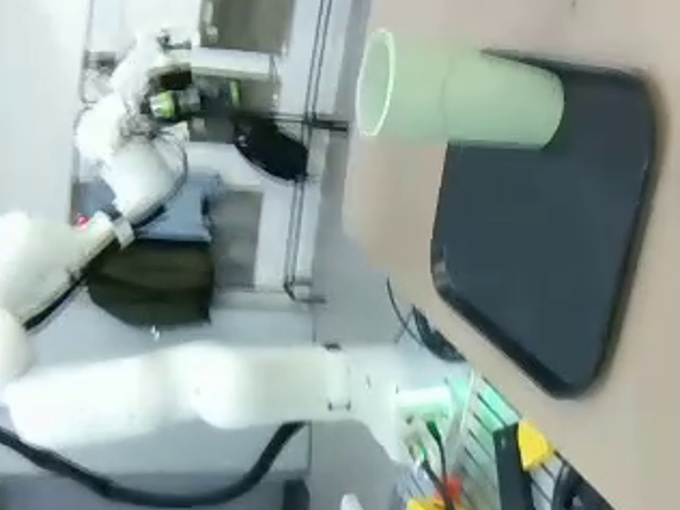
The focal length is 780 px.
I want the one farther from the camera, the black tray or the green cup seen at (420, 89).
the black tray

